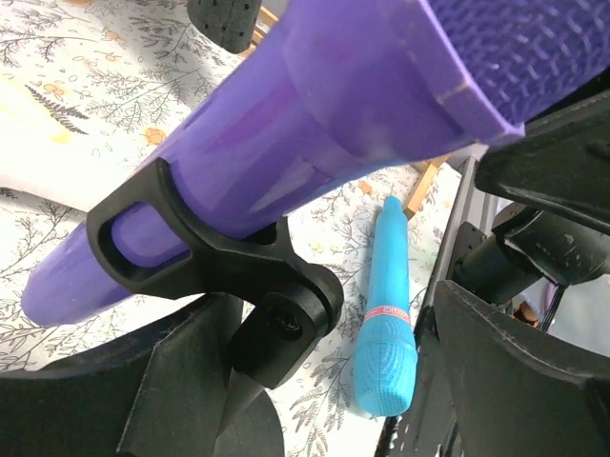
estimated 3D distance, pixel [264, 112] to pixel [143, 429]:
0.064 metres
pixel [139, 122] camera range:
0.368 metres
pixel [232, 244] to pixel [139, 122] straight line:
0.308 metres
measured depth of pixel [558, 425]:
0.062 metres
pixel [294, 262] depth (from camera):
0.114 metres
est. distance pixel [438, 289] to pixel [294, 262]:
0.058 metres
